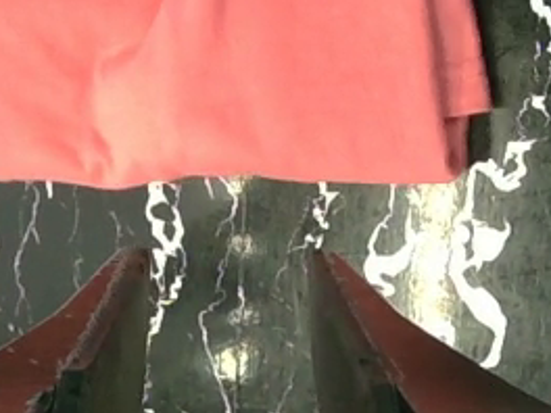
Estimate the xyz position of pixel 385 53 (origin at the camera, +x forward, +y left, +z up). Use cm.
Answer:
(31.4, -4.2, 5.9)

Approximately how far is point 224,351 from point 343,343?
0.325 m

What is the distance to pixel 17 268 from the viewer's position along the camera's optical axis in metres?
0.509

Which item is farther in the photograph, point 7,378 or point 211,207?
point 211,207

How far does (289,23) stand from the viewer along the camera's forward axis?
0.329 meters

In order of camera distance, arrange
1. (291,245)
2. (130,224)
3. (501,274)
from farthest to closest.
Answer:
(130,224)
(291,245)
(501,274)

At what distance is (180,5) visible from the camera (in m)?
0.348

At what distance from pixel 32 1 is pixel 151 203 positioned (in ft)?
0.426

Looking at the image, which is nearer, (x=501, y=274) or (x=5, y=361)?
(x=5, y=361)

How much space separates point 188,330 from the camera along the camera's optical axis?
43.7cm

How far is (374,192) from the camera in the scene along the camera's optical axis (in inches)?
14.16

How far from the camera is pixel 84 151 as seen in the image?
386 mm

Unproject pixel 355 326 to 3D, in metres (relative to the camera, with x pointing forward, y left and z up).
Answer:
(0.106, -0.010, -0.015)

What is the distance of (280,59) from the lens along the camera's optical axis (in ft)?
1.100

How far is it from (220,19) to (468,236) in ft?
0.449

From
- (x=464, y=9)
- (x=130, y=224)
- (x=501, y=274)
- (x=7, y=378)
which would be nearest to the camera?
(x=7, y=378)

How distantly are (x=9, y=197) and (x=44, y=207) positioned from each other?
32 millimetres

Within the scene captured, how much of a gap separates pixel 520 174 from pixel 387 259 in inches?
2.80

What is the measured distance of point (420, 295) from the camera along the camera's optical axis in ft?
1.170

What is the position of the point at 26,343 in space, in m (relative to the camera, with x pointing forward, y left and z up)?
(0.099, 0.030, -0.017)

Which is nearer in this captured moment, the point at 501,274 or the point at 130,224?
the point at 501,274

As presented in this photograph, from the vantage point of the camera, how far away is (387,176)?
33.2 cm
